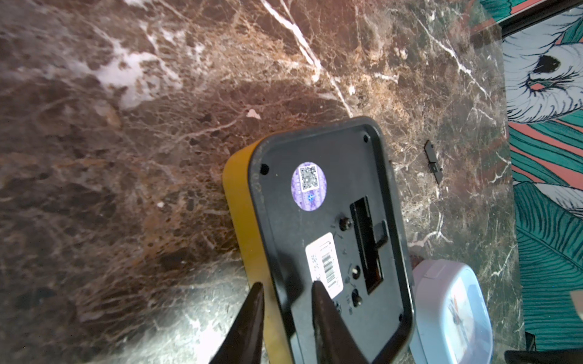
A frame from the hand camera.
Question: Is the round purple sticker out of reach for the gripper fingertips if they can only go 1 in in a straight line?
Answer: Yes.

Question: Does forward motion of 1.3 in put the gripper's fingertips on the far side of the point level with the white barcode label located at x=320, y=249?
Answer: Yes.

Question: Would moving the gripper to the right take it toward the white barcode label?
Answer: Yes.

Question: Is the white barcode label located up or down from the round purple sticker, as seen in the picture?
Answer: Down.

